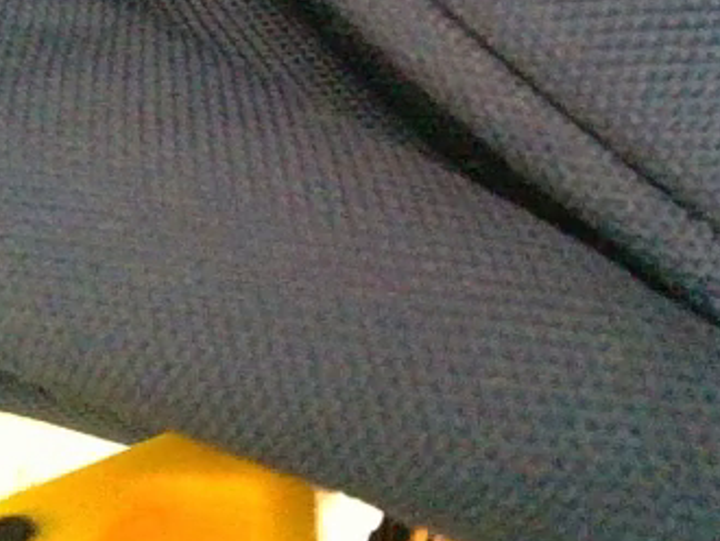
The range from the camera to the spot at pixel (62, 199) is 67mm.
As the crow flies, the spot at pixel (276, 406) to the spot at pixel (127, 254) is 16mm.
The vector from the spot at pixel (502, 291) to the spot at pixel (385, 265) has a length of 9mm.
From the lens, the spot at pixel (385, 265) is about 62mm away.
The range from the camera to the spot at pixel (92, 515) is 68mm.
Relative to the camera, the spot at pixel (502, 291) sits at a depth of 61mm.
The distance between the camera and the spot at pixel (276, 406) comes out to 62mm.
